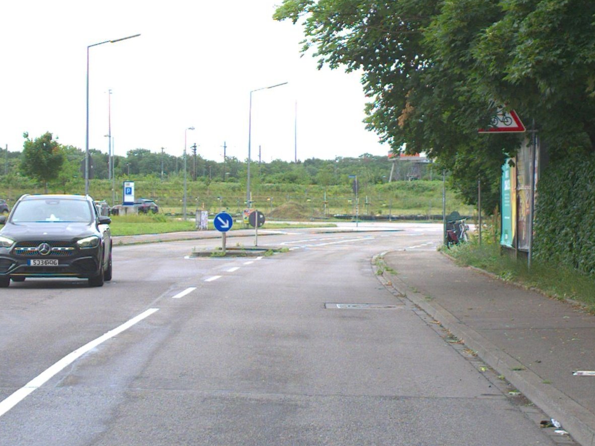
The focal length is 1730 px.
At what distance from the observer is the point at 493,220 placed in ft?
165

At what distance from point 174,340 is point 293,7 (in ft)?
41.2

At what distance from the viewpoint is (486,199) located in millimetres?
53550

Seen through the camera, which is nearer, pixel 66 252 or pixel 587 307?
pixel 587 307

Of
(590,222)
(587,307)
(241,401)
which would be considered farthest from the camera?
(590,222)

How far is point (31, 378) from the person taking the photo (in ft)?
45.6

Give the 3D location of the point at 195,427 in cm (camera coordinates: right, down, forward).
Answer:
(-67, 133, 1132)

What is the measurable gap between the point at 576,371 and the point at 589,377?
61cm

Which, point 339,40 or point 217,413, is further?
point 339,40

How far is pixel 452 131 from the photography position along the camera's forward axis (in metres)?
30.0

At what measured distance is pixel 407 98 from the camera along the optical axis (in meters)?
30.9

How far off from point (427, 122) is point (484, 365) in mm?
15911

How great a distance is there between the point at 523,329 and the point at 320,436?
856cm

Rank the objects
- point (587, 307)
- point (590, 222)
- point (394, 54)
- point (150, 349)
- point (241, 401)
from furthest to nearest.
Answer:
point (394, 54) > point (590, 222) > point (587, 307) > point (150, 349) > point (241, 401)

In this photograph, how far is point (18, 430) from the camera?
11.1 meters

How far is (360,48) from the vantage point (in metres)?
30.5

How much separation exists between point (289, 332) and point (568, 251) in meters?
11.7

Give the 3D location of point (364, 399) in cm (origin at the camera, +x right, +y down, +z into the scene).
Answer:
(51, 133, 1316)

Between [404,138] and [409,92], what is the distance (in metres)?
1.17

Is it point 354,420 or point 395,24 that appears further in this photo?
point 395,24

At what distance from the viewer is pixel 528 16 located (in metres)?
17.5

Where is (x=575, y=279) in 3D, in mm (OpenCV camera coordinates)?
(4197, 845, 26165)

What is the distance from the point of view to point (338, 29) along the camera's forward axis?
2948 cm
